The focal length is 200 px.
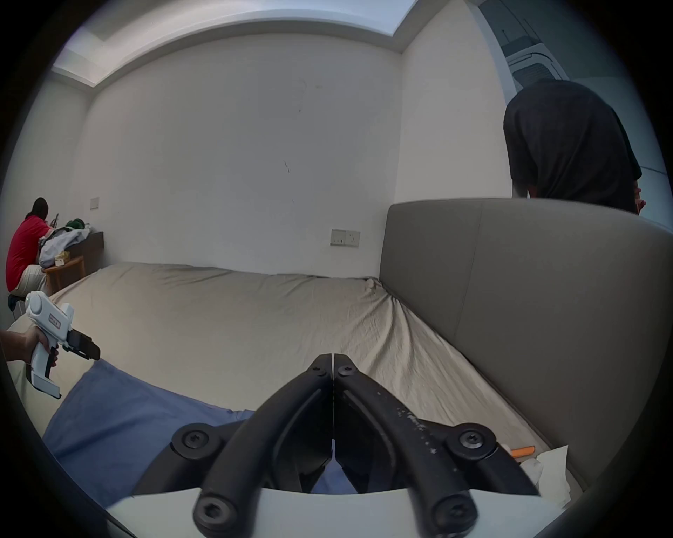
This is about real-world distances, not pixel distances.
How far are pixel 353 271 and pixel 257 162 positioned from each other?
35.74 inches

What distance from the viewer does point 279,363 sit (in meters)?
0.462

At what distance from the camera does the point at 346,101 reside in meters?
0.985

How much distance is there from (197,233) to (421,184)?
133.8 cm

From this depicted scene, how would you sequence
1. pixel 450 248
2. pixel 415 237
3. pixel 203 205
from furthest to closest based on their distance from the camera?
pixel 203 205
pixel 415 237
pixel 450 248

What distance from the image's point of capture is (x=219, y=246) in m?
1.093

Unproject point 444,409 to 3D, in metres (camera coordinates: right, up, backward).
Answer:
(0.244, -0.316, -0.335)

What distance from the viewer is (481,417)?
0.288m

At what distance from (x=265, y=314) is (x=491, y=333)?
741mm

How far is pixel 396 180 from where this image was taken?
46.24 inches

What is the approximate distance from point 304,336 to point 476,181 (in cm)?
79.6

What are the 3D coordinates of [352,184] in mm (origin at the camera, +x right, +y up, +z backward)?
(96, 519, -1140)

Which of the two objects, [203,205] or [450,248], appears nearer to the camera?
[450,248]

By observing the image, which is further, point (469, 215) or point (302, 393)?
point (469, 215)

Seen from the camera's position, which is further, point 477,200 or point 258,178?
point 258,178

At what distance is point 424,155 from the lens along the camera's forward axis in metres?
0.856

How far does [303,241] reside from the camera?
3.873 ft

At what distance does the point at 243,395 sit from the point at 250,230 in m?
0.971

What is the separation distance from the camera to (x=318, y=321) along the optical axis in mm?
701

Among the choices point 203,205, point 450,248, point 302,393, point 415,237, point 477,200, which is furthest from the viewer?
point 203,205

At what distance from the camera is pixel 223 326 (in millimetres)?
570

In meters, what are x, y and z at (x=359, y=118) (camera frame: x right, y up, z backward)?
(0.143, 0.966, -1.031)

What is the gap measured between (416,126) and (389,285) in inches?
37.52
